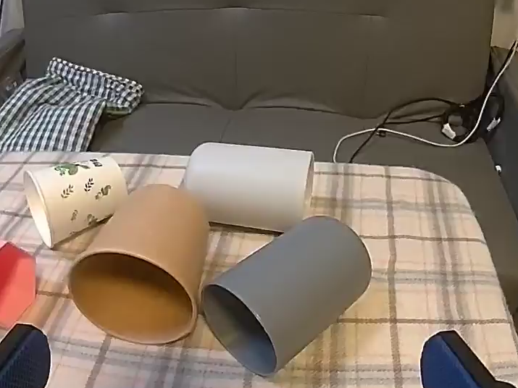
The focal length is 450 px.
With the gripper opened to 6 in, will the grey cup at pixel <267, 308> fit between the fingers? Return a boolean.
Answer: true
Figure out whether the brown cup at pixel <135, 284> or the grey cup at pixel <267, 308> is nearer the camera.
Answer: the grey cup
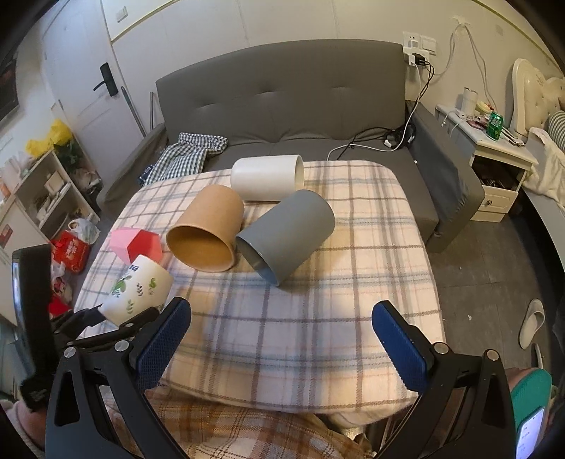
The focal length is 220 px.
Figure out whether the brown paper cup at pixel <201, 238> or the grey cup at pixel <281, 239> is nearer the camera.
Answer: the grey cup
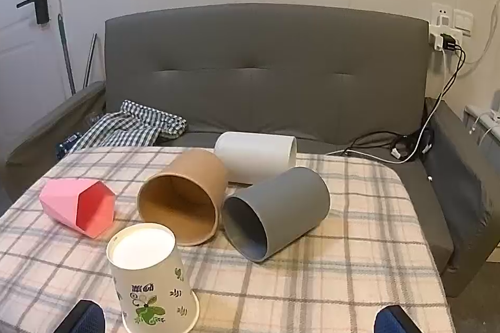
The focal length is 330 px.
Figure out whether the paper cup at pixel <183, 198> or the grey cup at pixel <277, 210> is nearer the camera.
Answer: the grey cup
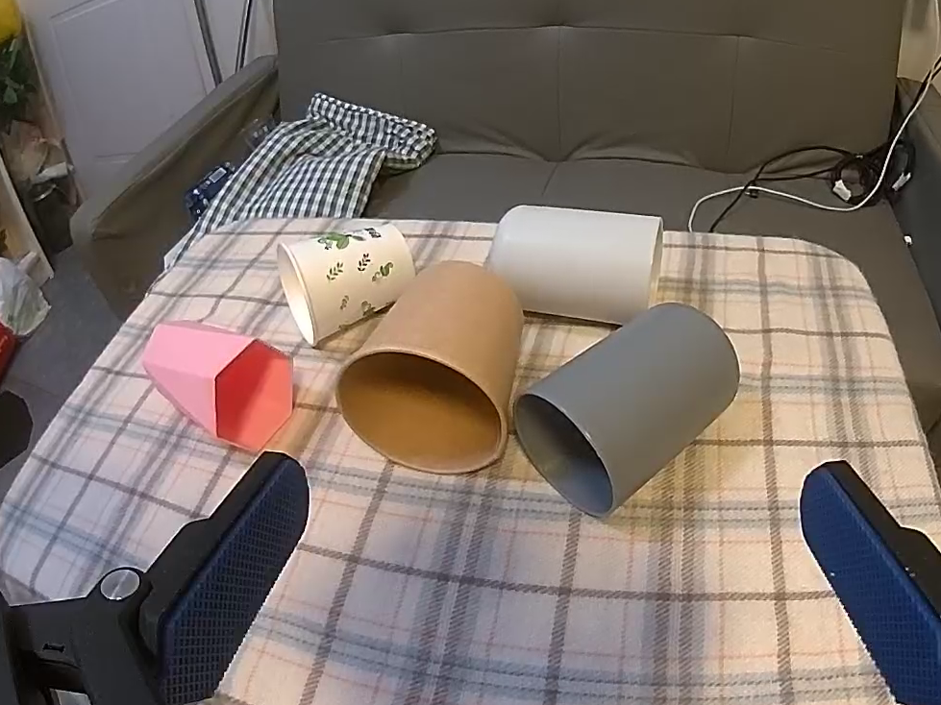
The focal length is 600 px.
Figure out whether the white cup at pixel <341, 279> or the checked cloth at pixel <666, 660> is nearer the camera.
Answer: the checked cloth
